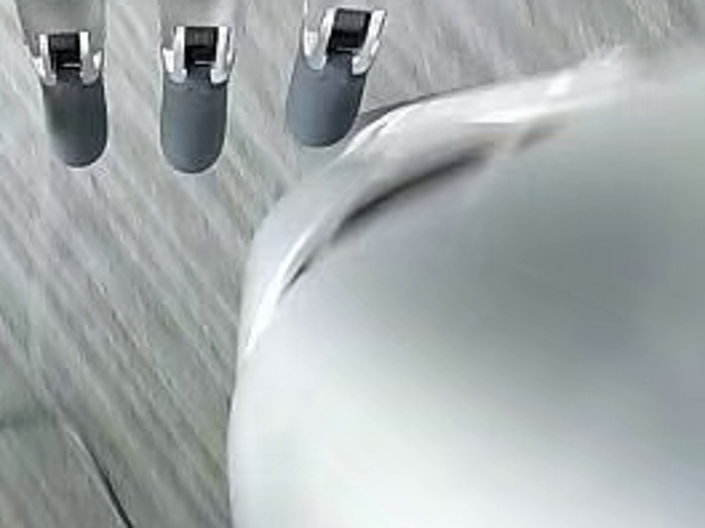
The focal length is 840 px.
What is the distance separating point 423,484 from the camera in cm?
18.2

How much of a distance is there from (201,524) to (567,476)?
0.604 m

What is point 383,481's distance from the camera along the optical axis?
7.28 inches

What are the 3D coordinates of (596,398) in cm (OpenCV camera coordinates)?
(4.6, 2.7, 18.6)

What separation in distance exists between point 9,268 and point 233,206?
0.226m

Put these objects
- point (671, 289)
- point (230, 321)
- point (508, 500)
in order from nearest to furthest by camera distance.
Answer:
point (508, 500) → point (671, 289) → point (230, 321)

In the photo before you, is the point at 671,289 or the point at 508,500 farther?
the point at 671,289

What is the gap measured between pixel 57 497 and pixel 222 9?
2.267 feet

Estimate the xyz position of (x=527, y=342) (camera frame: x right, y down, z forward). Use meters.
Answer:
(0.035, 0.016, 0.193)

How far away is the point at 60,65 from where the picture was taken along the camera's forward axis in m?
0.157

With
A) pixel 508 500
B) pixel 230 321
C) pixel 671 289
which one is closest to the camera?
pixel 508 500

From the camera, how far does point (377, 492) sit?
0.608ft

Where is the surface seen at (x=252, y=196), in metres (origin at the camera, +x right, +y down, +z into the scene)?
(-0.080, -0.056, 0.690)

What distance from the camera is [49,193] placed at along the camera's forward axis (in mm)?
717

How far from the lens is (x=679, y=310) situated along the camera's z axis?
20.5 centimetres

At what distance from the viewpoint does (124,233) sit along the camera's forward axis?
2.329 ft

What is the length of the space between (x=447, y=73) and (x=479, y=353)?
49.9 centimetres

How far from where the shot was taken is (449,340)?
0.193m

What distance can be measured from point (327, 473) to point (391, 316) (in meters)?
0.038

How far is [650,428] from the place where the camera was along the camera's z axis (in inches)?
7.28

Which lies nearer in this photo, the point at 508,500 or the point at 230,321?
the point at 508,500

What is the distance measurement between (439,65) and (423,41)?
22mm
